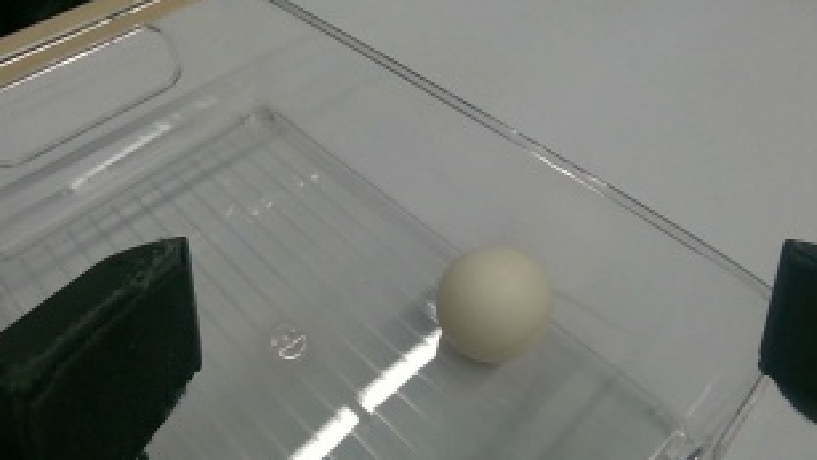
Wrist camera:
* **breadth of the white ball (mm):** 39
